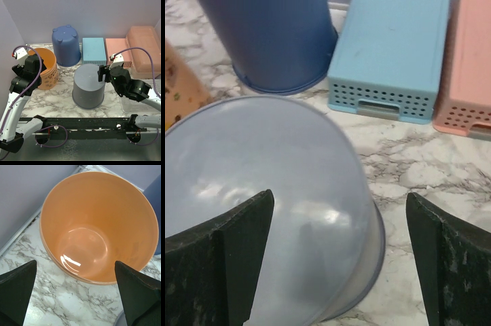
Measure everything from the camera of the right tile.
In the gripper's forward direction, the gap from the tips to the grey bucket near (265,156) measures 0.059 m.
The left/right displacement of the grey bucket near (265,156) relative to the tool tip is 0.059 m to the left.
